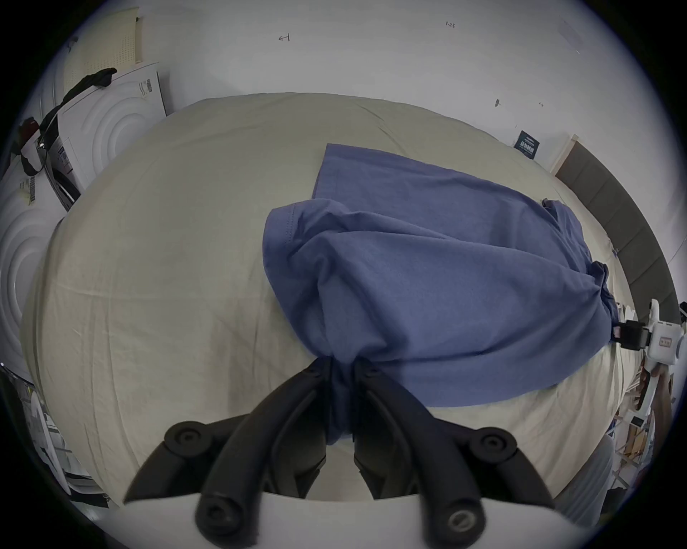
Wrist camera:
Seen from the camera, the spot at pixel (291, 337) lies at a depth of 4.8 in.
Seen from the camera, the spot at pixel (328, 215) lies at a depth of 5.9 in.
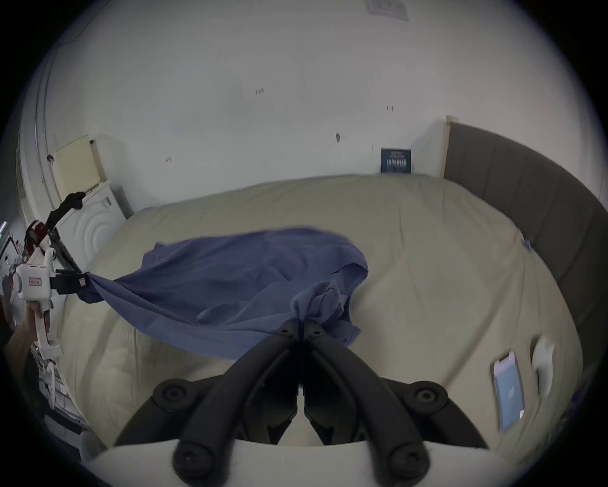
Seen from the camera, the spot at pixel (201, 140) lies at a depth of 29.4 in.
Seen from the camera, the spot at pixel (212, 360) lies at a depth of 8.8 in.
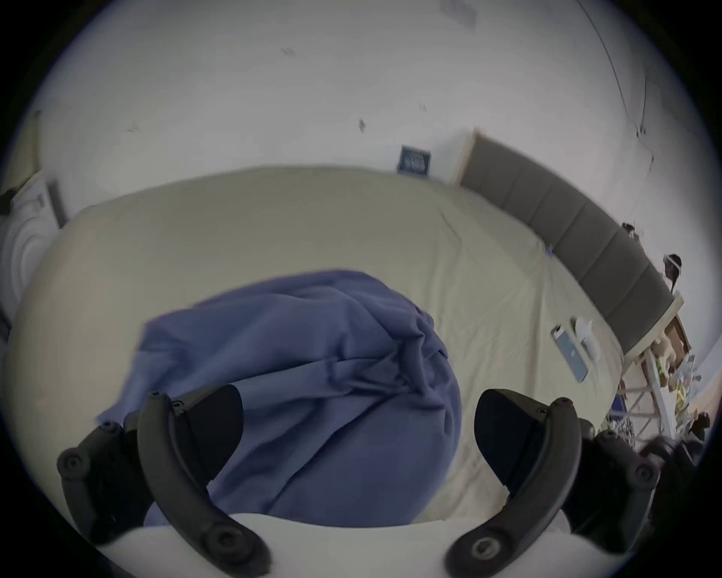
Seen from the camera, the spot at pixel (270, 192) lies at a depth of 18.6 in.
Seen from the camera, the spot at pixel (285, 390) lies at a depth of 5.3 in.
